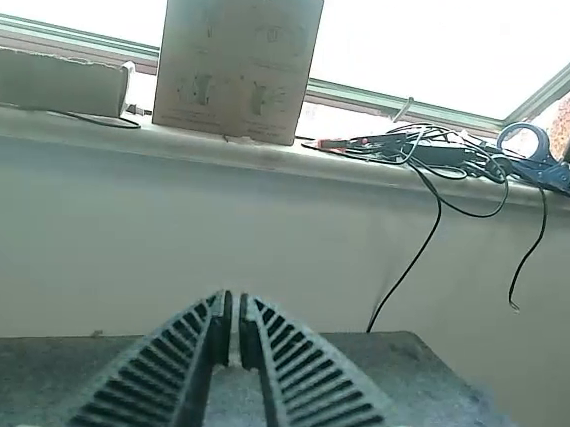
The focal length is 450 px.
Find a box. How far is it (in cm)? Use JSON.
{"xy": [239, 34], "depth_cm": 51.3}
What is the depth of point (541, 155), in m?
0.68
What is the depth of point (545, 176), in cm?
63.7
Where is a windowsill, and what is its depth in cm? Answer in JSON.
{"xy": [164, 142], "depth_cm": 46.8}
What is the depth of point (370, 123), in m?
0.92
